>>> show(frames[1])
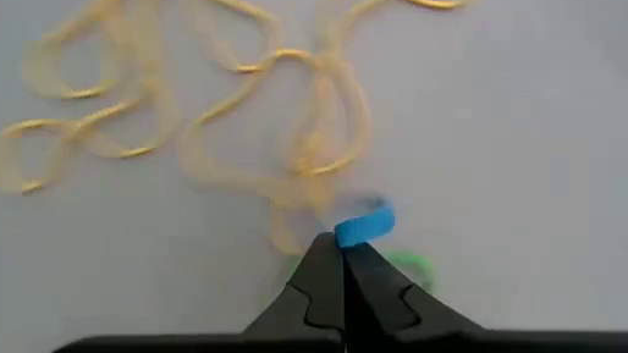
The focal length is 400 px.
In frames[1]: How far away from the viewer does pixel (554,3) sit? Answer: About 185mm.
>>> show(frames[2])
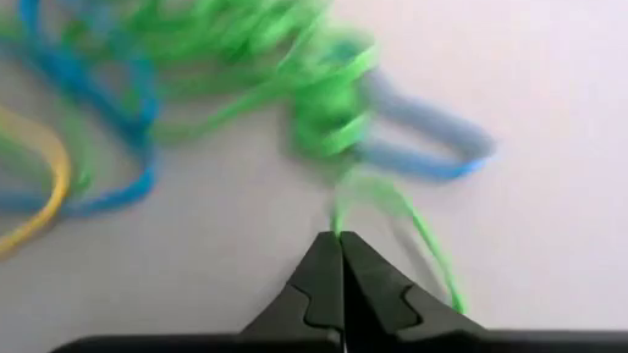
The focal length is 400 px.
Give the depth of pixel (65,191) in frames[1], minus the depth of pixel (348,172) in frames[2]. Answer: 42mm.
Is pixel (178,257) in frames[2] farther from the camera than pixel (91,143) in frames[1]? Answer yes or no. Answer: No.
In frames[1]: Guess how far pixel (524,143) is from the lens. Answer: About 185mm.
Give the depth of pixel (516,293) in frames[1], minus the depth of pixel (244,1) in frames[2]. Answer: 32mm.
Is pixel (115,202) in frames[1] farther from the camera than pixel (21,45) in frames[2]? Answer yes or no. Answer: Yes.
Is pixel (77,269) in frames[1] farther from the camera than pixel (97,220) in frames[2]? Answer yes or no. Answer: Yes.
